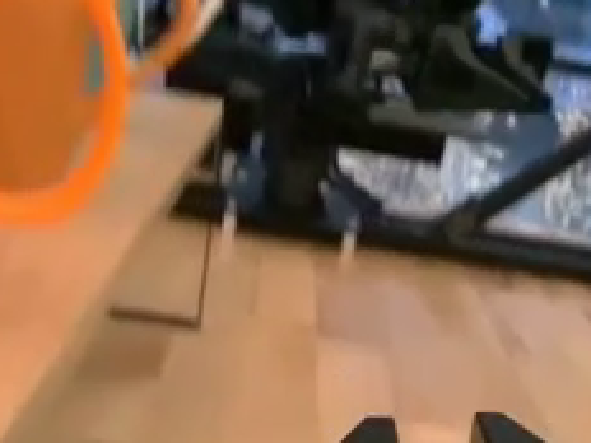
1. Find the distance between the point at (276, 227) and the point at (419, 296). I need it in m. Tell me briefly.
Straight line: 0.157 metres.
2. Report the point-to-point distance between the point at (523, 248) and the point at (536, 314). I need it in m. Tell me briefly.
0.124 metres
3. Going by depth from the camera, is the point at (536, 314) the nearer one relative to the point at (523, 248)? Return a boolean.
true
